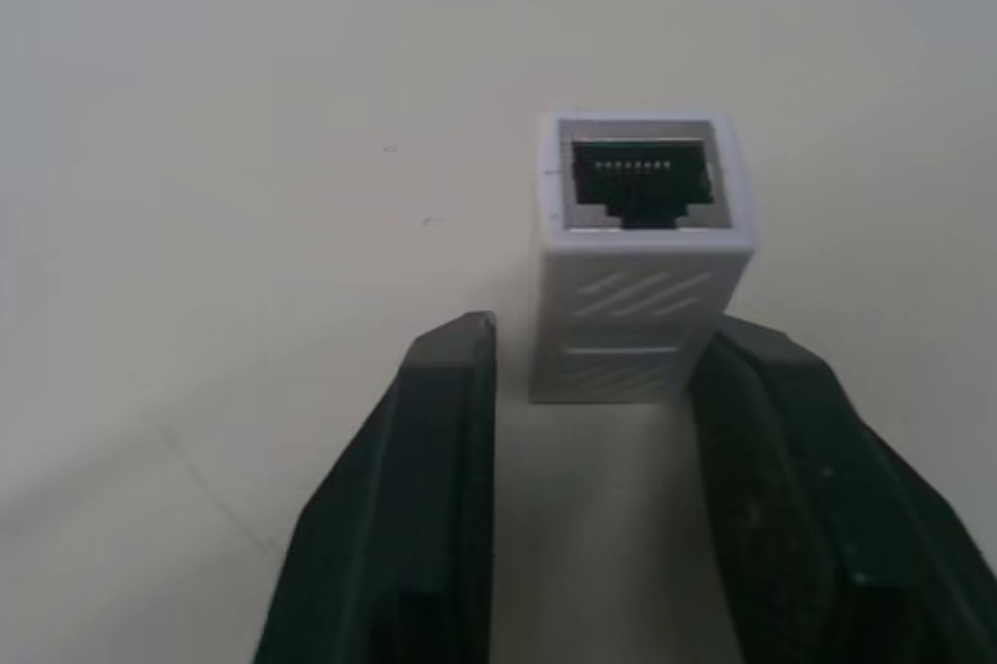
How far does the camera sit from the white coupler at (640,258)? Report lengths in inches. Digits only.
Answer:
3.1
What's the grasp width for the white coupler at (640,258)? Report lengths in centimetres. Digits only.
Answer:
2.0
